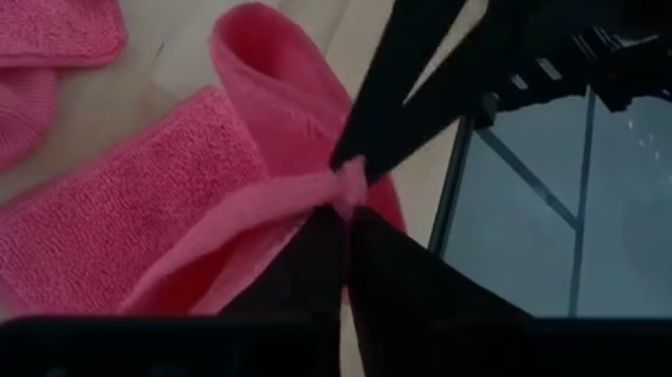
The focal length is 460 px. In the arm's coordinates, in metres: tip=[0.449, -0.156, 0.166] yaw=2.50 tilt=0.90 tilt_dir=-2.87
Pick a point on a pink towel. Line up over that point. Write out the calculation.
Pink towel: pixel (345, 185)
Where the gripper would land: (135, 263)
Gap right in the picture ≈ -0.007 m (measured parallel to the ground, though from here the point appears right of the landing spot)
Gap up in the picture ≈ 0.007 m
Picture right, in the arm's axes = (cos(yaw), sin(yaw)) = (cos(2.50), sin(2.50)) = (-0.801, 0.598)
Picture up, in the arm's axes = (-sin(yaw), cos(yaw)) = (-0.598, -0.801)
Move = gap right × picture right + gap up × picture up = -0.007 × (-0.801, 0.598) + 0.007 × (-0.598, -0.801) = (0.001, -0.010) m
Goal = tip + move = (0.449, -0.156) + (0.001, -0.010) = (0.450, -0.166) m
Length of the move = √(0.001² + (-0.010)²) = 0.010 m
Lined up before the move (within 0.02 m)? 0.010 < 0.02, so yes
